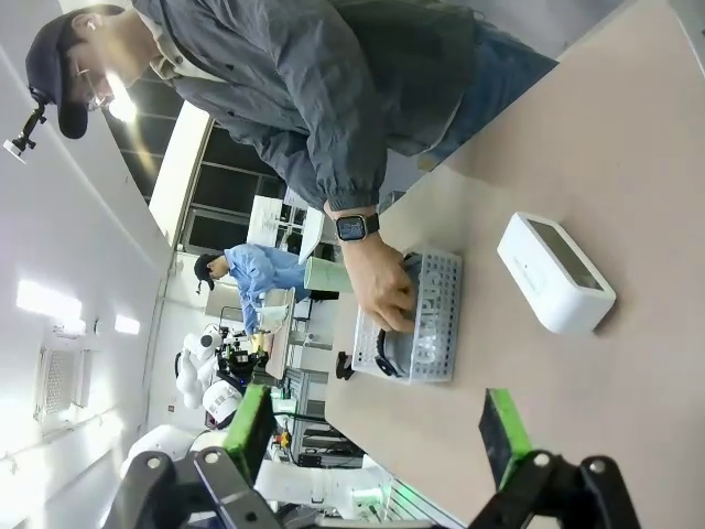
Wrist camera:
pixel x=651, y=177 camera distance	0.29 m
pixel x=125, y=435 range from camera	3.89 m
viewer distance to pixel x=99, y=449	3.07 m
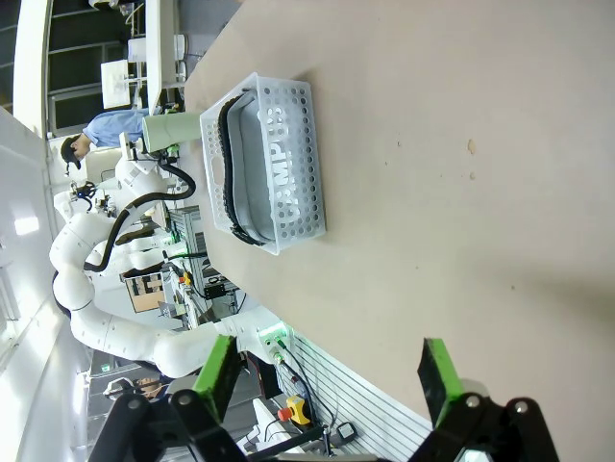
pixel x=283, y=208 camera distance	0.41 m
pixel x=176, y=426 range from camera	0.09 m
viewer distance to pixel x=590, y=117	0.15 m
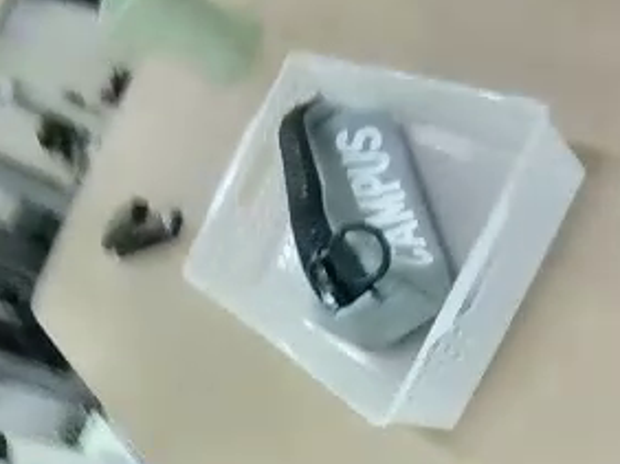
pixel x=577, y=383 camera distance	0.45 m
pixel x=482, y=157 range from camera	0.57 m
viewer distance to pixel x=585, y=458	0.43 m
